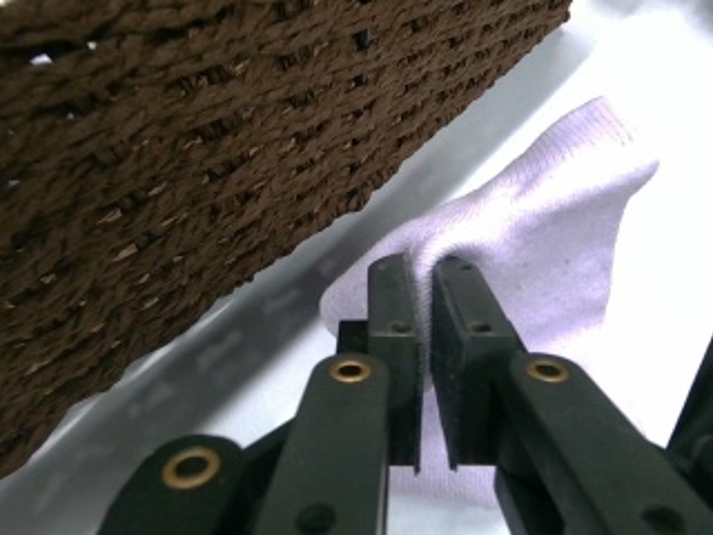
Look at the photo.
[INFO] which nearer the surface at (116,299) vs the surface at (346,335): surface at (346,335)
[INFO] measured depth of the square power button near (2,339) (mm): no square power button visible
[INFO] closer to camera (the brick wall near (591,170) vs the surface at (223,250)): brick wall not visible
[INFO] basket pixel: (116,168)
